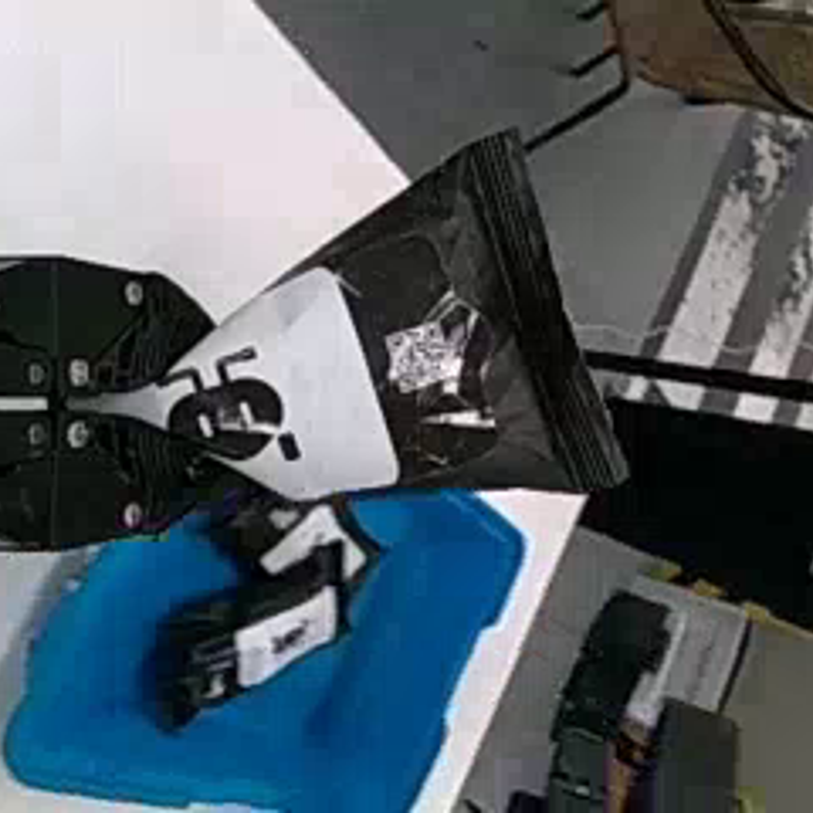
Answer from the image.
### I need the width of the black packet seen at (x=245, y=631). In m, please. Just the number.
0.059

### Give me the depth of the black packet seen at (x=245, y=631). In m, please. Just the number.
0.428

### I'd like the real length of the black packet seen at (x=245, y=631), please. In m, please. Just the number.
0.126

